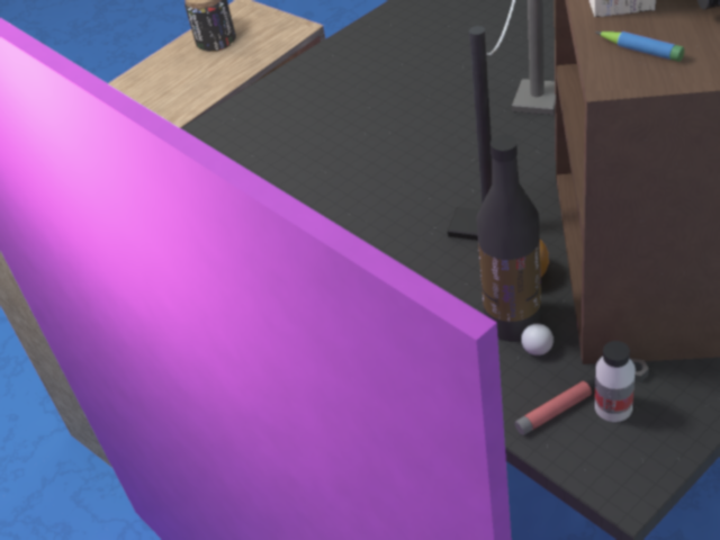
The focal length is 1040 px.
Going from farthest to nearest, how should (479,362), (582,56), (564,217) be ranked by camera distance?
(564,217), (582,56), (479,362)

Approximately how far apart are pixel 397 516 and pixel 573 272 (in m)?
0.554

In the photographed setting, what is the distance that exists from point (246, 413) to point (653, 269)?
49.6cm

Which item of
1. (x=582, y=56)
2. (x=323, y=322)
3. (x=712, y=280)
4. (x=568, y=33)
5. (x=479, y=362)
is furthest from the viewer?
(x=568, y=33)

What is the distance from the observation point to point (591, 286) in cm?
122.9

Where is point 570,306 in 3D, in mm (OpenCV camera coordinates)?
(285, 49, 1402)

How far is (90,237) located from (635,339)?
0.677 meters

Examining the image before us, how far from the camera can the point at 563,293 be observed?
1422mm

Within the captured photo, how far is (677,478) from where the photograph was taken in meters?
1.190

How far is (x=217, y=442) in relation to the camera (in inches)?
53.04

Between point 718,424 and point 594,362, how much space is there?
0.553 feet

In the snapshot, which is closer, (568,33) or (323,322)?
(323,322)

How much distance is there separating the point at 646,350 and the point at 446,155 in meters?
0.516

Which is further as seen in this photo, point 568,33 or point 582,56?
point 568,33

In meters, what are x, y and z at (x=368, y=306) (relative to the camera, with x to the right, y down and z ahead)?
(0.006, 0.027, 0.773)

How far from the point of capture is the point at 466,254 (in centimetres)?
150.2

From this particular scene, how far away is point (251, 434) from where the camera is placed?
1207mm

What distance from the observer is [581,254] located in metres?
1.447

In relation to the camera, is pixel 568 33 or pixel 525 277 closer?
pixel 525 277

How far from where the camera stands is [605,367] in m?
1.208

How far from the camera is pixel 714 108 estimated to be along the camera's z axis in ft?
3.433

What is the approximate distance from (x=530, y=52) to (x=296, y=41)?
0.616 meters

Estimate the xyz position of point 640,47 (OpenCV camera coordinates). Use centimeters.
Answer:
(29.4, -23.3, 108.8)
